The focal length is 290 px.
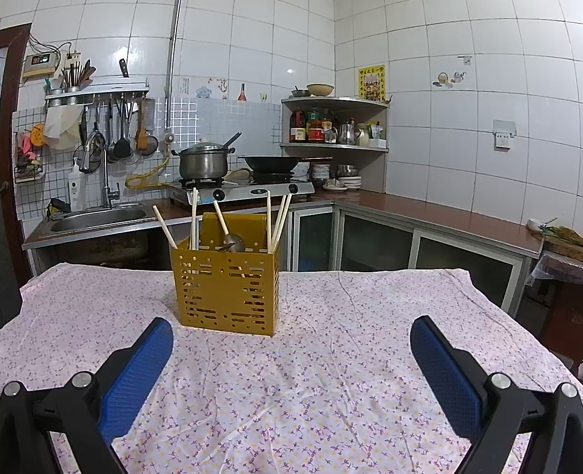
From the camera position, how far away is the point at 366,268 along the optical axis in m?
1.550

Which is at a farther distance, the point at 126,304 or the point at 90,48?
the point at 90,48

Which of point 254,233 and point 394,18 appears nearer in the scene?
point 254,233

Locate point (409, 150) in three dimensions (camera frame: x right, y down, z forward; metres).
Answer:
(0.789, -0.577, 1.757)

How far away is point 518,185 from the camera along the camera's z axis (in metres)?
1.210

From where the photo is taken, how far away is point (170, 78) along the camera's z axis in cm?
138.4

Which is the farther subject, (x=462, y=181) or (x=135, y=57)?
(x=462, y=181)

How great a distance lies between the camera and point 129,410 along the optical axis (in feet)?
0.222

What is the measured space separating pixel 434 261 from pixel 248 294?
3.430 feet

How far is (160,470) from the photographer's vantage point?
180 mm

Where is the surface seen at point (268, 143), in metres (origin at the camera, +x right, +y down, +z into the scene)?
(-0.158, -0.649, 1.934)

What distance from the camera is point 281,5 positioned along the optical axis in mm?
1656

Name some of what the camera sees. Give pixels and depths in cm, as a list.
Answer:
- perforated yellow utensil holder (225, 290): 40.2 cm
- floral tabletop (336, 385): 31.4 cm
- metal spoon (234, 243): 43.9 cm

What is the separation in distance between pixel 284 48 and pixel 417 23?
98.4 centimetres

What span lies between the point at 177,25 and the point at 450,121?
69.21 inches

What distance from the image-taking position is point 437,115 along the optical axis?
1.538m

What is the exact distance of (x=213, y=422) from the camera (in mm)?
250

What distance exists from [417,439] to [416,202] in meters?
1.609
